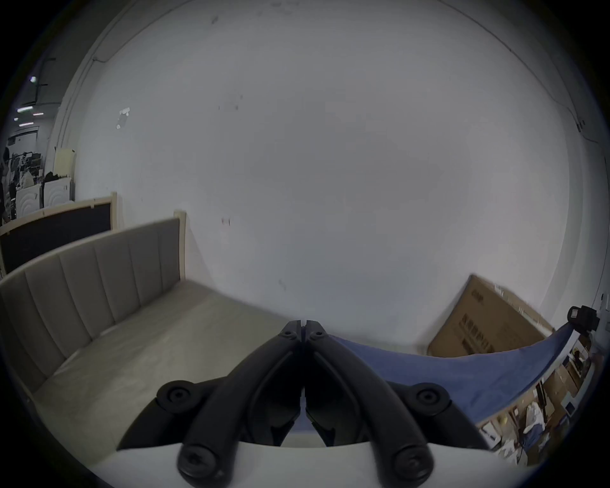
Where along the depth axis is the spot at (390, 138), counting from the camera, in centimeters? 59
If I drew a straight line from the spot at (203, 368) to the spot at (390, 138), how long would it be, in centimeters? 110
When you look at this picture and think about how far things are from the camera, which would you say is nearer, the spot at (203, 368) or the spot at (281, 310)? spot at (203, 368)
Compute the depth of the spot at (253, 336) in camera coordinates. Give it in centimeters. 67
